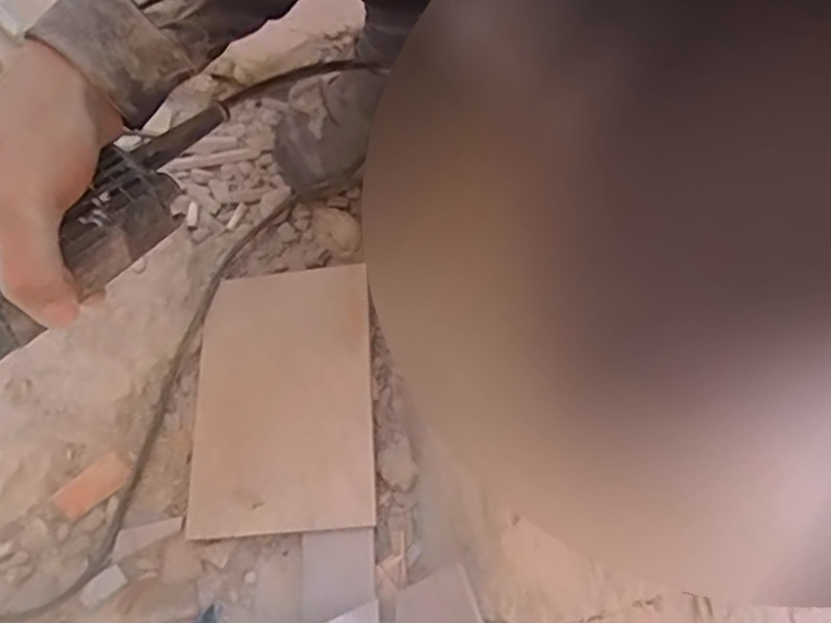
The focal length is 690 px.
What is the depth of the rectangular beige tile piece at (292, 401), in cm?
56.9
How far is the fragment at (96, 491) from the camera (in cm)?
53.0
